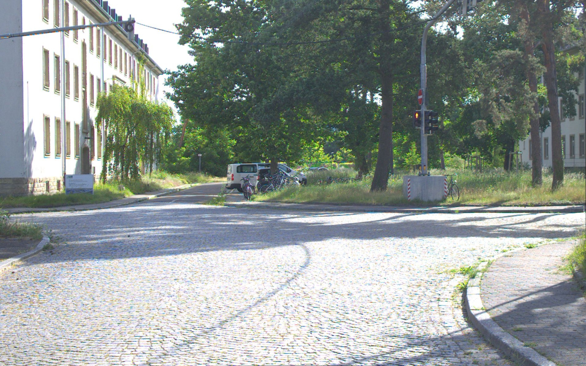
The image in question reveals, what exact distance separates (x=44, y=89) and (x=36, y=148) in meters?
3.58

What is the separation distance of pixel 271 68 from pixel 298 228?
33078 mm

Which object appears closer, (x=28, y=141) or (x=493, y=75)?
(x=493, y=75)

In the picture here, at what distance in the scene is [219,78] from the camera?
2275 inches

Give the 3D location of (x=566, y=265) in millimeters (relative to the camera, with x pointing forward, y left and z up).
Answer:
(15260, -4019, -1256)

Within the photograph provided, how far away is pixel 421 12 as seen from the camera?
4482 cm

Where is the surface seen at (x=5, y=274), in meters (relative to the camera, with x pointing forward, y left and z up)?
(15.95, 4.35, -1.44)

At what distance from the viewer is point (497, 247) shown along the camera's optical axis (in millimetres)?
19846

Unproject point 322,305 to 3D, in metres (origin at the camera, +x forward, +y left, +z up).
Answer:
(11.53, -0.35, -1.39)

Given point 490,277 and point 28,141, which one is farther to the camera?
point 28,141

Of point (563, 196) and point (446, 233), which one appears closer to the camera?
point (446, 233)

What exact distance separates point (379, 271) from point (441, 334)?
5467mm

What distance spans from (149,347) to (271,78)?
50578mm

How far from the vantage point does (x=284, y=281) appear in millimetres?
13724

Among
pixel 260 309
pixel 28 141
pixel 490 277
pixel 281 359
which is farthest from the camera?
pixel 28 141

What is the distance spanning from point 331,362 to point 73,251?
11.8 meters

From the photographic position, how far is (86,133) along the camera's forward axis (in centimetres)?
6374

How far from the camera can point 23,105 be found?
49.1 m

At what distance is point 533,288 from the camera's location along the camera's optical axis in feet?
41.3

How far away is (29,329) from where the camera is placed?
10.1 meters

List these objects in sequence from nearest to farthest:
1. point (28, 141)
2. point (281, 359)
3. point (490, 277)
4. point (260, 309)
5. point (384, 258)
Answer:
point (281, 359) < point (260, 309) < point (490, 277) < point (384, 258) < point (28, 141)

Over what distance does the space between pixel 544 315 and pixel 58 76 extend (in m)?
47.4

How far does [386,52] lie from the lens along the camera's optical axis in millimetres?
42831
